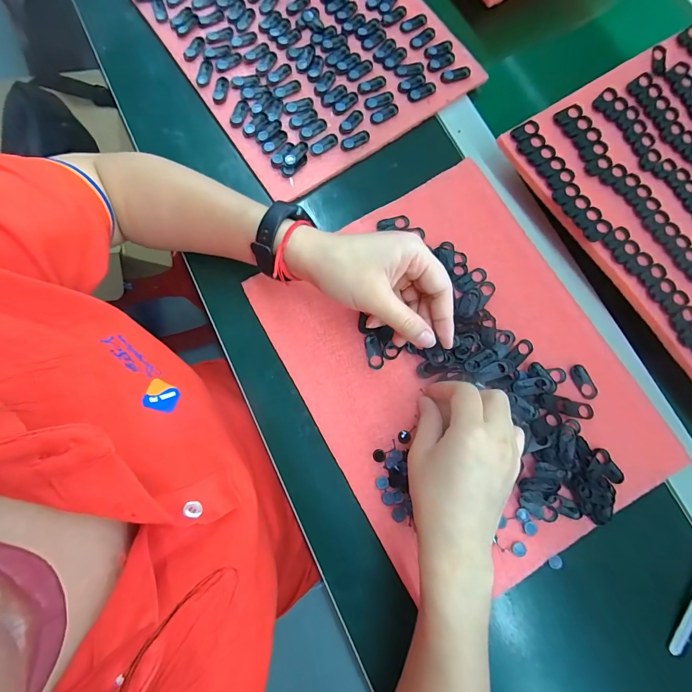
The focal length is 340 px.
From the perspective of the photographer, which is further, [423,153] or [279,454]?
[423,153]

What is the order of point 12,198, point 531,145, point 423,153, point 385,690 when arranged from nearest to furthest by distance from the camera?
point 12,198
point 385,690
point 531,145
point 423,153

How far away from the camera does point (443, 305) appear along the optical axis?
0.257 metres

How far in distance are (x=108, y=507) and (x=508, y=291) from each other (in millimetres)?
337

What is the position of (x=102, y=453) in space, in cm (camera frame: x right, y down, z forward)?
(-11.8, 5.2, 16.7)

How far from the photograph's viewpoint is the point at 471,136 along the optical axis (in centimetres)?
37.0

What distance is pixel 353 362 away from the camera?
31.3 cm

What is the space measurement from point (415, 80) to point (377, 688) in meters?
0.555

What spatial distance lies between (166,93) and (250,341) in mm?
292

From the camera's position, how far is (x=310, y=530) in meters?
0.300

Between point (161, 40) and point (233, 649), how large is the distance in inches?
22.26

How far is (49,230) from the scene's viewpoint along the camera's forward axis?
23.0 centimetres

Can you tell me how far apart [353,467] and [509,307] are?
20.4 centimetres

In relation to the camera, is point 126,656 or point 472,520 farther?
point 472,520

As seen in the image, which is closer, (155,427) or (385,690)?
(155,427)

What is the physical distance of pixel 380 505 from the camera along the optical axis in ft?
0.948

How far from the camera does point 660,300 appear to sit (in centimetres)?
29.1

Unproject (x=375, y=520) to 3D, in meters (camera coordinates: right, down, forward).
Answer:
(0.024, 0.144, 0.285)

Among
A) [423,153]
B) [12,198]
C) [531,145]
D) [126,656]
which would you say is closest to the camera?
[126,656]

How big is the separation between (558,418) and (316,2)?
0.505 metres

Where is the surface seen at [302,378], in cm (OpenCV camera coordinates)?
(-3.9, 2.9, 30.9)

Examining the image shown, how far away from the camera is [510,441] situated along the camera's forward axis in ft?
0.769

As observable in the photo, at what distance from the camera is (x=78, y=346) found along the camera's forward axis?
216 mm
